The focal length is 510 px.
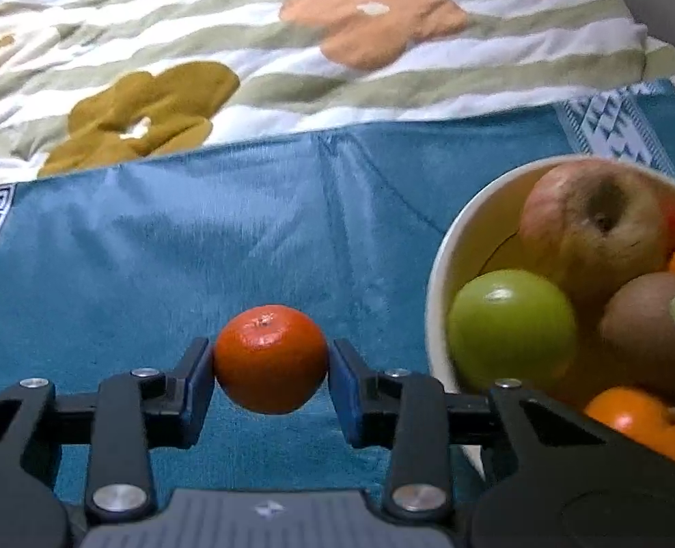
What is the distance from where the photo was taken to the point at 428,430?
80 mm

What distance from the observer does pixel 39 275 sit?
0.897 feet

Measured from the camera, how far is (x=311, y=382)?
0.447 ft

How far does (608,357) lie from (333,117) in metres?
0.511

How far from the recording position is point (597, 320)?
0.199m

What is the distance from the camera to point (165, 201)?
30.0 cm

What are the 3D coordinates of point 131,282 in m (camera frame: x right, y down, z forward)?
(-0.115, 0.006, 0.270)

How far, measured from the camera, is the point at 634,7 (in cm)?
88.0

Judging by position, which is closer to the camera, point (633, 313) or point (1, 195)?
point (633, 313)

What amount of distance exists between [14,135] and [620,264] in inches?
31.54

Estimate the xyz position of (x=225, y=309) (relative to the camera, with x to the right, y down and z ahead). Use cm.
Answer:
(-5.7, 1.9, 25.9)

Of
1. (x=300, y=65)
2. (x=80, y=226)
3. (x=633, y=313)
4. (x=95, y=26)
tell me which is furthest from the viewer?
(x=95, y=26)

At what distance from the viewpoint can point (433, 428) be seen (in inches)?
3.18

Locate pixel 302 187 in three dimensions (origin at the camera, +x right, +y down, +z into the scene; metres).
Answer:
(-0.020, -0.051, 0.299)

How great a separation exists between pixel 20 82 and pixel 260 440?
32.37 inches

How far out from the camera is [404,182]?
29.8 cm

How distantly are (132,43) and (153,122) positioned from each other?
0.245m

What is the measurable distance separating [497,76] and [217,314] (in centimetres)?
55.9

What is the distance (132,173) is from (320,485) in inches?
9.10

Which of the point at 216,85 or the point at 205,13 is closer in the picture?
the point at 216,85

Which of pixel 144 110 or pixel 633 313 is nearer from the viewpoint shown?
pixel 633 313

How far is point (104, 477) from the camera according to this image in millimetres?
61

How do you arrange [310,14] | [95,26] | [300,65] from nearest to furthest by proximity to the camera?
[300,65]
[310,14]
[95,26]
